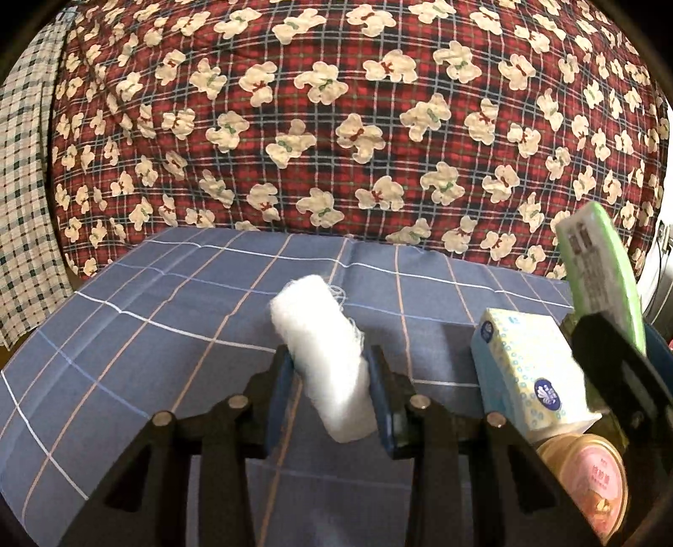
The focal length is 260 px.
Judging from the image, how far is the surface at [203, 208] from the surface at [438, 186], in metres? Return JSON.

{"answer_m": 0.426}

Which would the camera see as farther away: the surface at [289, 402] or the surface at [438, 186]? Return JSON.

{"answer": "surface at [438, 186]"}

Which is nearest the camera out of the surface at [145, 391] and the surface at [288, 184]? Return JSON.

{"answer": "surface at [145, 391]"}

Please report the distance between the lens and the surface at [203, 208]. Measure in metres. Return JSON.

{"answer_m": 0.447}

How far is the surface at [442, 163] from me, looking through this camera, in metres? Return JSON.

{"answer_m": 0.348}

